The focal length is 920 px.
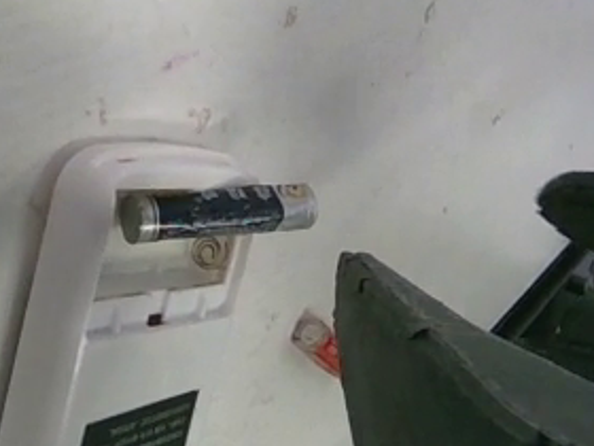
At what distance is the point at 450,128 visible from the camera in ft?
1.08

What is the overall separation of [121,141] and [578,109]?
326 mm

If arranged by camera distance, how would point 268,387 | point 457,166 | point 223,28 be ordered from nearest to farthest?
point 223,28, point 268,387, point 457,166

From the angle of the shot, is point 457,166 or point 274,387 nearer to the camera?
point 274,387

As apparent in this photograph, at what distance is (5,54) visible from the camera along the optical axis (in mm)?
150

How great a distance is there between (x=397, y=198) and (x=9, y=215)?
0.558ft

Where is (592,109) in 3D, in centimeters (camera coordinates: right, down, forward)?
(14.3, -5.7, 47.5)

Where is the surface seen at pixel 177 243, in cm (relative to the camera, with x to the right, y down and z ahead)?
(-2.5, 0.4, 19.0)

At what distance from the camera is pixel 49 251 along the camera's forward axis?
16.7 centimetres

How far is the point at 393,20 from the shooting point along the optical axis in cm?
26.8

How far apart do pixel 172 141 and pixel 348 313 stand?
70 mm

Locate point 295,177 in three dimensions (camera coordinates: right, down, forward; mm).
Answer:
(-1, -12, 249)

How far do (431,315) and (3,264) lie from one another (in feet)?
0.28

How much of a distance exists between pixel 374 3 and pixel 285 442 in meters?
0.14

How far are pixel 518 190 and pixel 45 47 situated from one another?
0.964ft

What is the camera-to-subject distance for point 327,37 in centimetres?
23.9

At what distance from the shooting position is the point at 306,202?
0.20 metres

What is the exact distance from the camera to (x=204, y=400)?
0.21m

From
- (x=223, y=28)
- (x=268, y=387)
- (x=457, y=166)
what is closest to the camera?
(x=223, y=28)

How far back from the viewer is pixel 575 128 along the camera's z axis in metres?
0.46

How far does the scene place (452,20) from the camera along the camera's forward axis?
0.30m

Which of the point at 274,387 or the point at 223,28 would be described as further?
the point at 274,387
